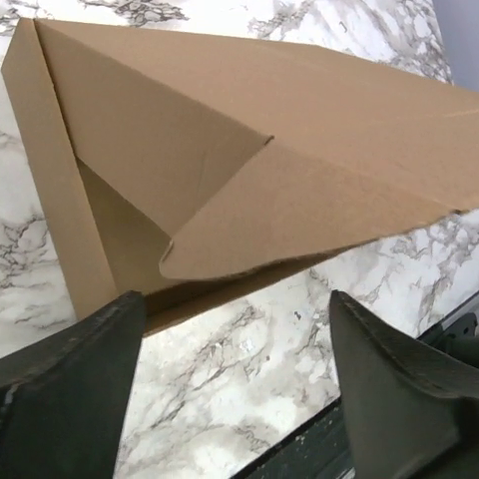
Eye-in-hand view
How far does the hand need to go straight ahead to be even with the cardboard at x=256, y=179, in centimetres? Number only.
0.6
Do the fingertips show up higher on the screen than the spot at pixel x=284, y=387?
yes
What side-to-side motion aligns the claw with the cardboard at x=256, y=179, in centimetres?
0.7 right
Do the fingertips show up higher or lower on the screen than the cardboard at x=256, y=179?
lower
